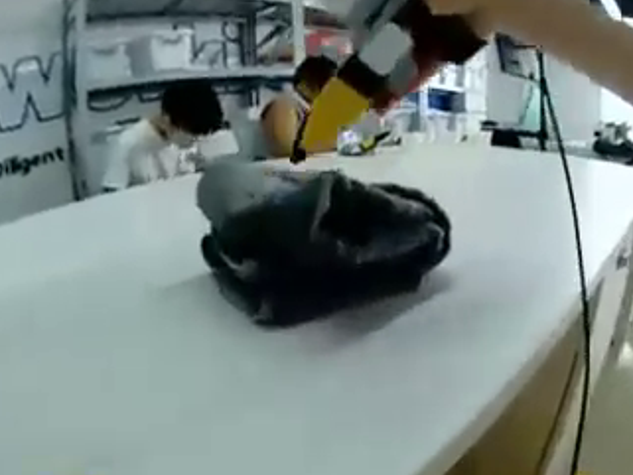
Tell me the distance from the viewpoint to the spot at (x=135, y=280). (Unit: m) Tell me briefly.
The spot at (x=135, y=280) has a depth from the camera of 0.398 m.

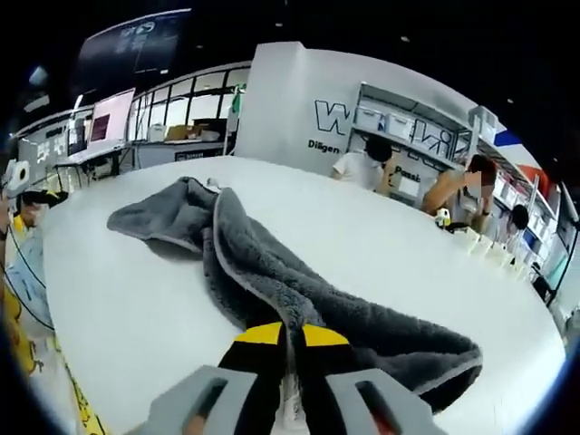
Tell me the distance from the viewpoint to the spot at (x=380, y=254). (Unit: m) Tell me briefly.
The spot at (x=380, y=254) has a depth from the camera of 0.388 m.

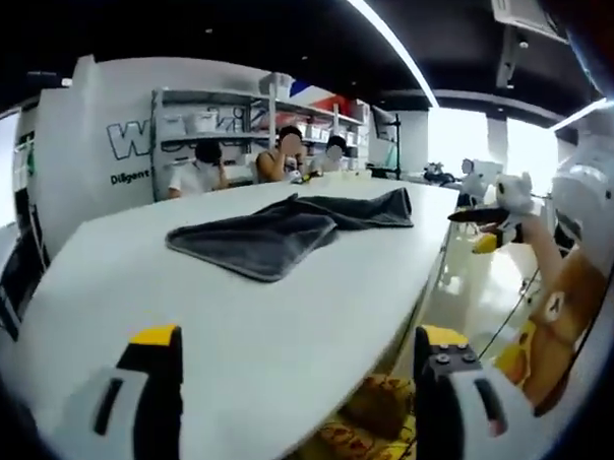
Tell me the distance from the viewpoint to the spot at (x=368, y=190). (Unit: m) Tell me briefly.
The spot at (x=368, y=190) has a depth from the camera of 1.291 m.

